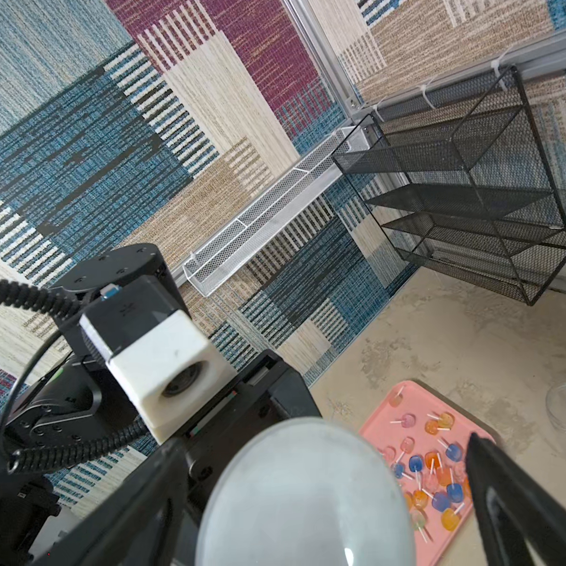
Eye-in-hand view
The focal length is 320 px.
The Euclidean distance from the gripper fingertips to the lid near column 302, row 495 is 0.014 m.
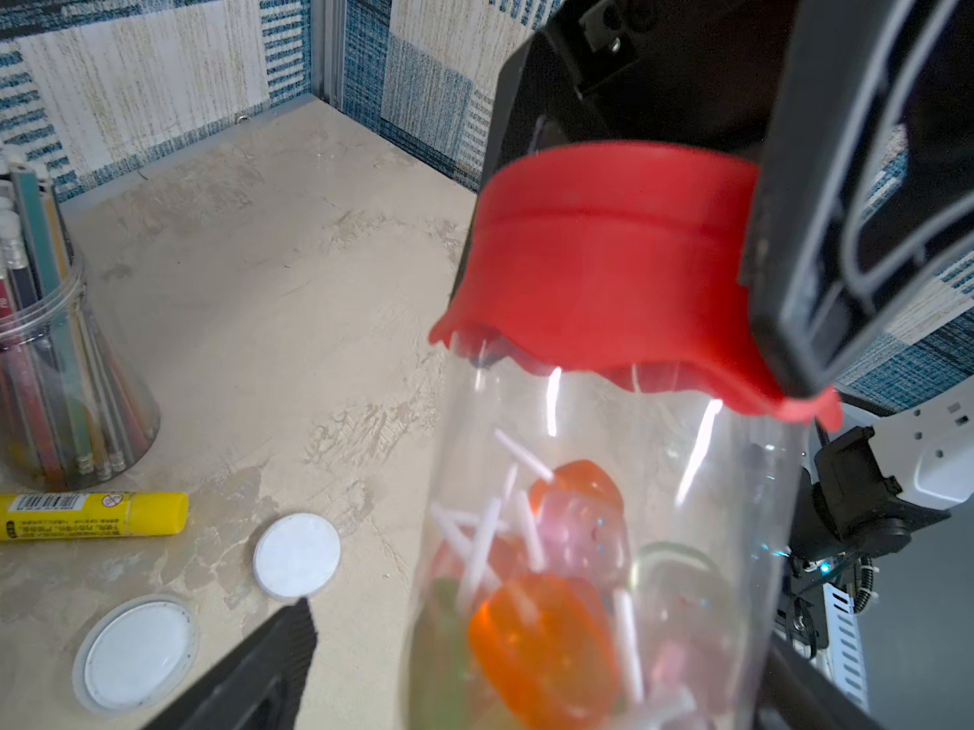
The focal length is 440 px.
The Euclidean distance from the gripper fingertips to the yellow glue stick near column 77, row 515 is 0.305 m.
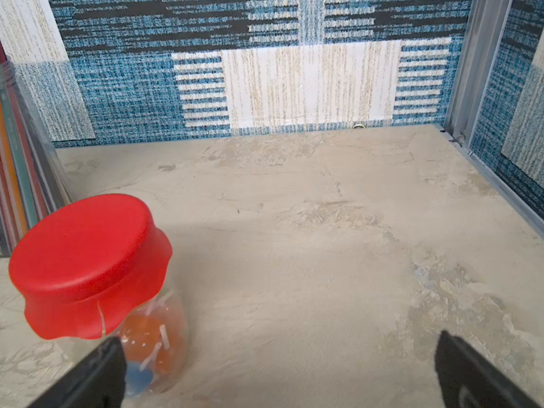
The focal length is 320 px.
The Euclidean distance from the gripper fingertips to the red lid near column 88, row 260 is 0.110 m.
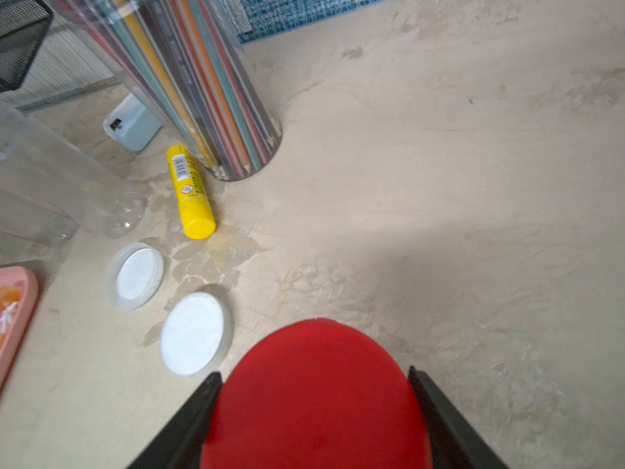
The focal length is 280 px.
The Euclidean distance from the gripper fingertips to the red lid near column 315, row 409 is 0.022 m.
